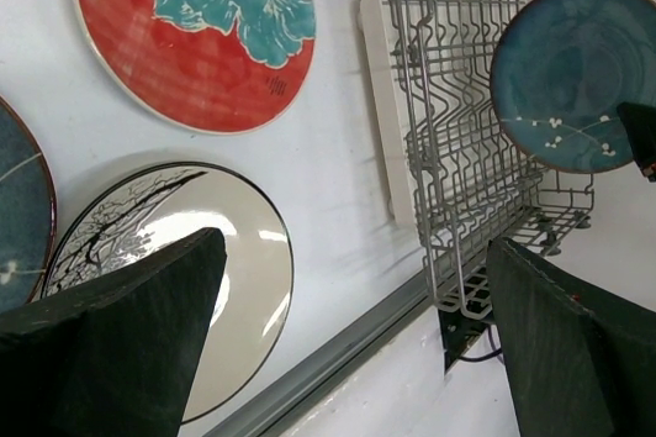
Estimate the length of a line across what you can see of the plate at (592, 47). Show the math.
Real size: about 21.0 cm
Edges: (519, 146), (652, 3)
Apparent size = sqrt((652 - 519)^2 + (146 - 3)^2) = 195 px
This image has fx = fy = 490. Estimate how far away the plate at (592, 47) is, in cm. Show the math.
Distance from the camera = focal length * real size / apparent size = 490 * 21.0 / 195 = 52.8 cm
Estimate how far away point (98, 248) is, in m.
0.347
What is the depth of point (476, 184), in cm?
69.1
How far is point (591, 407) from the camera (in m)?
0.078
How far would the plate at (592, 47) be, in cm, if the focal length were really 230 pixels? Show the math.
Distance from the camera = focal length * real size / apparent size = 230 * 21.0 / 195 = 24.8 cm
